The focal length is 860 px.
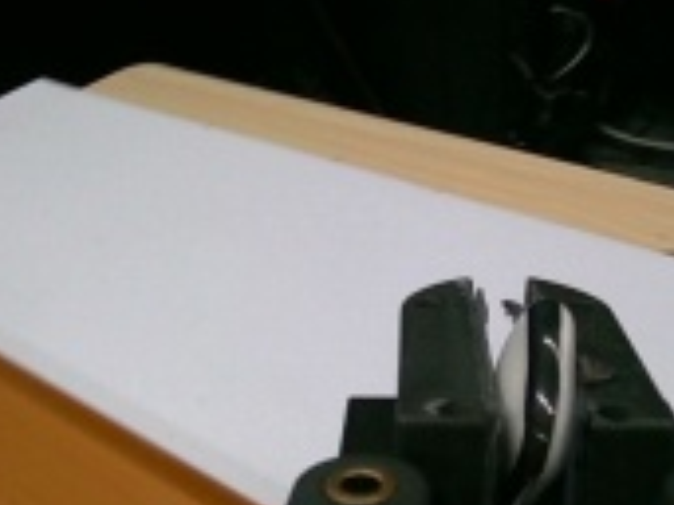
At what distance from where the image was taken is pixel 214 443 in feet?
1.214

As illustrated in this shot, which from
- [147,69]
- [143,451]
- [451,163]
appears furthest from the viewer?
[147,69]

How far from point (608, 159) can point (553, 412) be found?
1.743m

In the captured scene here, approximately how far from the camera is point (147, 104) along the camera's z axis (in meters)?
0.710

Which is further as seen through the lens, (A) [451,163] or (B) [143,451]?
(A) [451,163]

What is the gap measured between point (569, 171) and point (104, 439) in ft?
1.084

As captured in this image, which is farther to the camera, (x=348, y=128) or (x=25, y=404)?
(x=348, y=128)

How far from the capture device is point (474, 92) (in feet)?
5.173

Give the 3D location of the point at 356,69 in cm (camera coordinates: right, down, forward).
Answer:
(4.1, -34.2, 161.9)

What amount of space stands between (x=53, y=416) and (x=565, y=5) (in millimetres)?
1546

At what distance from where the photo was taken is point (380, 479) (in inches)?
2.74

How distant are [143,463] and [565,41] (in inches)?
60.32

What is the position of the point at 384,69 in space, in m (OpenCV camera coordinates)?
(0.093, -0.345, 1.628)

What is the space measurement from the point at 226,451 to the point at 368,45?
52.69 inches

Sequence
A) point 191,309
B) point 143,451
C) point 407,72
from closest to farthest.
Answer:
point 143,451 → point 191,309 → point 407,72

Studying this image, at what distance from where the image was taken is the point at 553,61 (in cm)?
169.3

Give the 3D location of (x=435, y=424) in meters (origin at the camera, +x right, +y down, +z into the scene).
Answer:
(0.009, 0.015, 0.074)

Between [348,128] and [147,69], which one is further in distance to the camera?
[147,69]

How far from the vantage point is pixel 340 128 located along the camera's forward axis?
0.633 m

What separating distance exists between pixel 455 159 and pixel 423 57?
1.049 metres

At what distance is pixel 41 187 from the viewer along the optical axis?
0.591m

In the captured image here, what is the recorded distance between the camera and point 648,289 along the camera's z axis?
40.8 centimetres

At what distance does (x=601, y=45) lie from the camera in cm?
171.1
